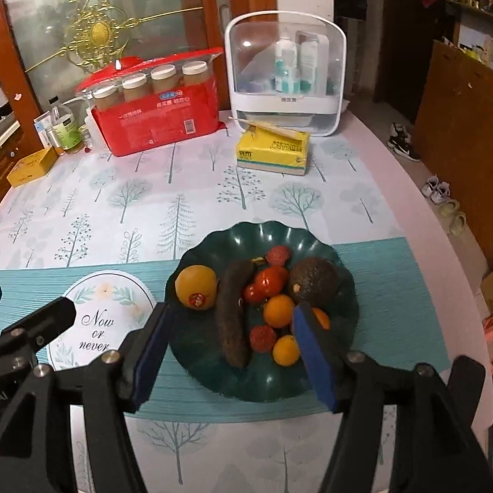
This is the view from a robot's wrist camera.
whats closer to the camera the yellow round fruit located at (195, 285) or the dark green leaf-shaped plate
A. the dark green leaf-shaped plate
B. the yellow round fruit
A

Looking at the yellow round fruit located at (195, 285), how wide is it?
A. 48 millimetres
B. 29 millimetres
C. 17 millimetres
A

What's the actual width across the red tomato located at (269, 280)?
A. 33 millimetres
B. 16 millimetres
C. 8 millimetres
A

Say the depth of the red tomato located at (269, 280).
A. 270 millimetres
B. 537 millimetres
A

